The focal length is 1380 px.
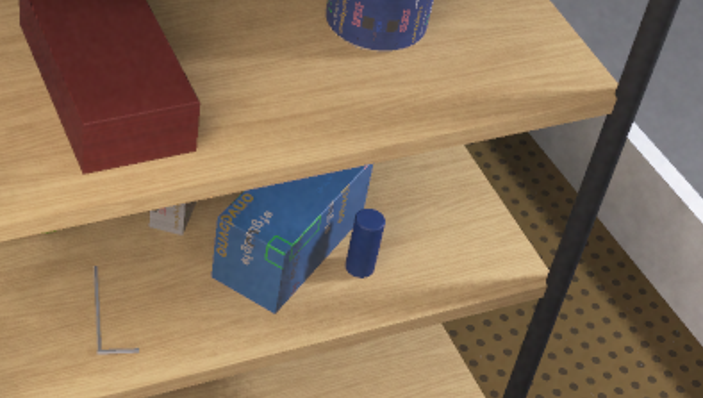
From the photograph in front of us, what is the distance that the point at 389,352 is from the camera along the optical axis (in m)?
1.312

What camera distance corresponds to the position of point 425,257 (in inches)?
44.37

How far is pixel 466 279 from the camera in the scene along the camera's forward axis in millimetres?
1117

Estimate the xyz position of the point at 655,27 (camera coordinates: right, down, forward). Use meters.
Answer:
(0.200, -0.113, 0.931)

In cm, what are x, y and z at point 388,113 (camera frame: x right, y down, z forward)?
(2.5, -5.8, 93.9)

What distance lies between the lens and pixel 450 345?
1.329 meters

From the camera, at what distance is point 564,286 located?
3.666ft

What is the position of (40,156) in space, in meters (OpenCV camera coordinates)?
(-0.197, -0.027, 0.865)

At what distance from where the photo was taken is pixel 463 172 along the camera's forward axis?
3.950 feet

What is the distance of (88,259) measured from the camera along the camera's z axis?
1074mm

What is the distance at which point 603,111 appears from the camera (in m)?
0.987

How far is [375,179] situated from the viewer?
46.56 inches
